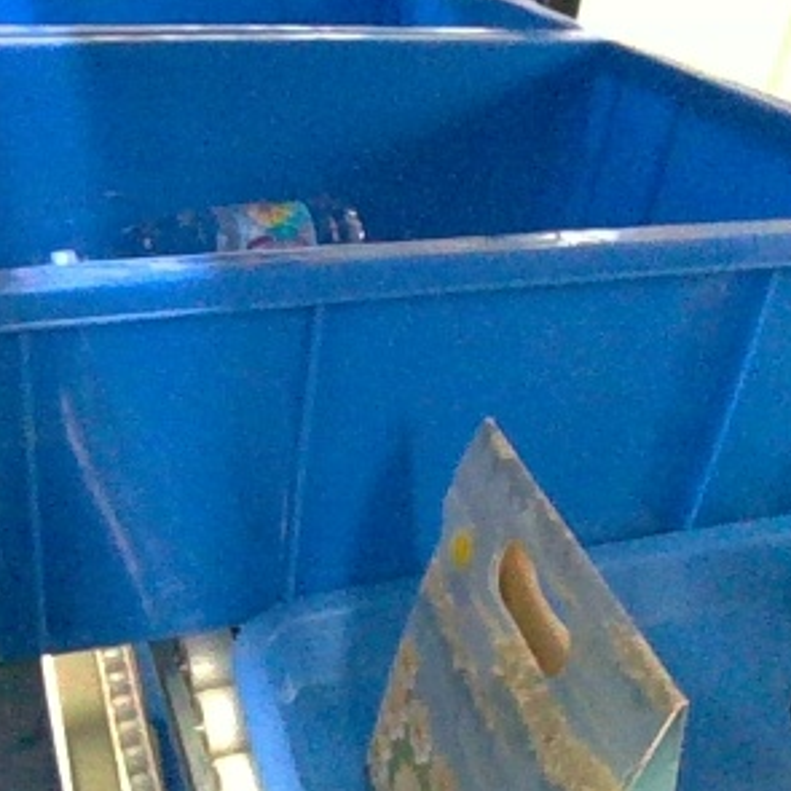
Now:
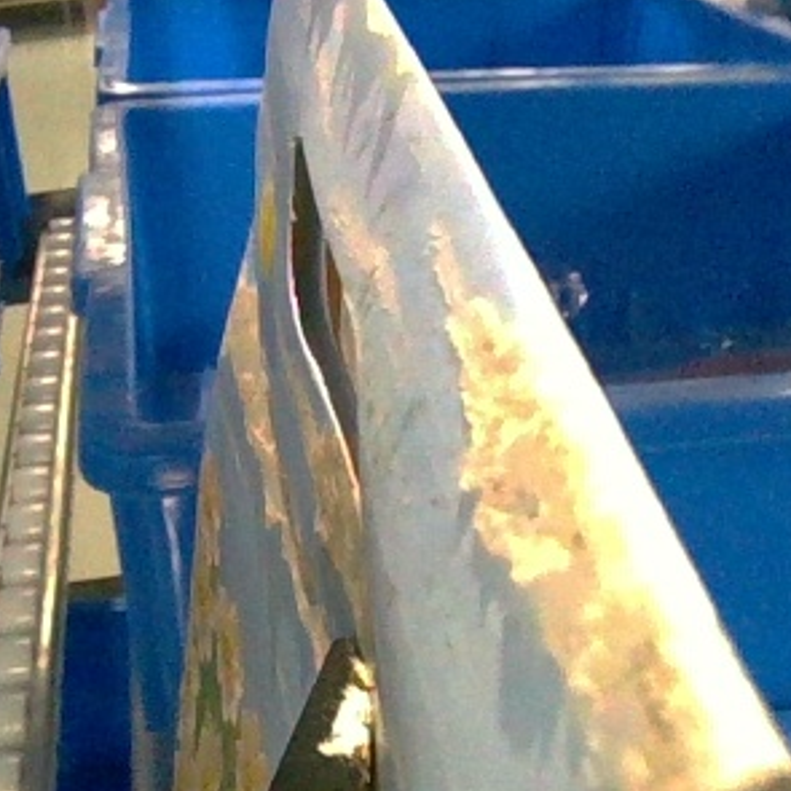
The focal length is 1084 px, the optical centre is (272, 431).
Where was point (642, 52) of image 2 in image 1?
[412, 20]
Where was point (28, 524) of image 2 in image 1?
out of view
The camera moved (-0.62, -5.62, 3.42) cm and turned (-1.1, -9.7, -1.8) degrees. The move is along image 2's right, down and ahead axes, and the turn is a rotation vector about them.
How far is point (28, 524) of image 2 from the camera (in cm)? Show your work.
In image 1: out of view, so can't triangulate
Depth ≈ 60.7 cm
